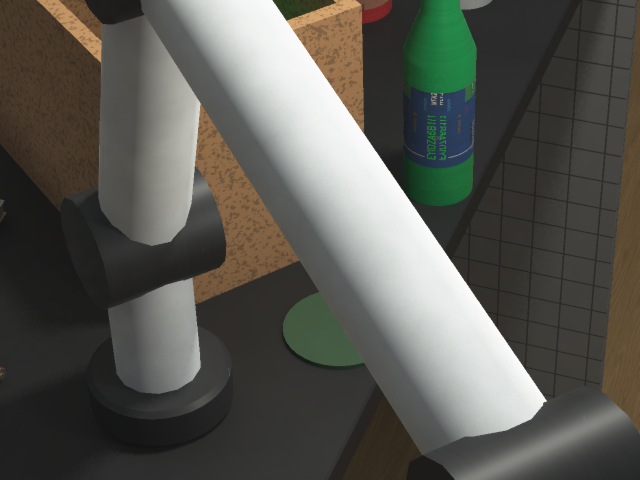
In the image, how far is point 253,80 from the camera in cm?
91.7

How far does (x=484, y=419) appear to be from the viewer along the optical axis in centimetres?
81.1

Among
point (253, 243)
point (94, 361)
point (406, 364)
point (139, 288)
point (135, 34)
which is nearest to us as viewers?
point (406, 364)

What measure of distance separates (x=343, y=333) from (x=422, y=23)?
10.11 inches

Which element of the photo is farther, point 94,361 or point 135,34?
point 94,361

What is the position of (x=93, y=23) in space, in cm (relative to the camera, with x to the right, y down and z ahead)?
(-20.1, -19.2, 158.0)

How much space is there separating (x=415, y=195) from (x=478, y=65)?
219 millimetres

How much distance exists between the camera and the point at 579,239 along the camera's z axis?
2.334m

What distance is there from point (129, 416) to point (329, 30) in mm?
327

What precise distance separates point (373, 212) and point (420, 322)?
6.5cm

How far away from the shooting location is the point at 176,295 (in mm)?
1244

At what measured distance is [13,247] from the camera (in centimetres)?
148.5

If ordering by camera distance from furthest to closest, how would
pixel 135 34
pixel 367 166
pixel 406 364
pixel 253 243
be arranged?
pixel 253 243
pixel 135 34
pixel 367 166
pixel 406 364

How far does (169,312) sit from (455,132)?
1.114ft

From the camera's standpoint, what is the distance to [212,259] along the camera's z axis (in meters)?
1.231

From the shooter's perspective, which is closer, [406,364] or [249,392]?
[406,364]

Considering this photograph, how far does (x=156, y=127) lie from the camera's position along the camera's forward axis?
1.099m

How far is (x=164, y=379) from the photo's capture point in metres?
1.284

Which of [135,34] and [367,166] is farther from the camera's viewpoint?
[135,34]

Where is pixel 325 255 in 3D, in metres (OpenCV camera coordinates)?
(0.003, 0.008, 0.872)

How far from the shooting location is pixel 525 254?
238.3 centimetres

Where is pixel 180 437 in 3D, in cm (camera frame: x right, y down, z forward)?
(-10.1, 14.3, 129.1)

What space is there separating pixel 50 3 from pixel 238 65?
481mm
